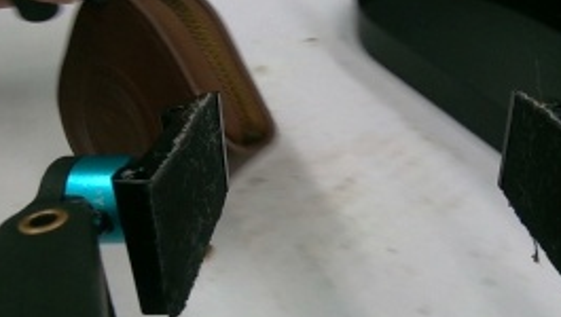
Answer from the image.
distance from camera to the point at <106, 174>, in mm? 87
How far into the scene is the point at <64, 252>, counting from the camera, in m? 0.066
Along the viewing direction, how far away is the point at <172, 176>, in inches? 3.2
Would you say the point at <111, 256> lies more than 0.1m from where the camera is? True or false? True
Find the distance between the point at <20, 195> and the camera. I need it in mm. 270
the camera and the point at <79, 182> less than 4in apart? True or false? True
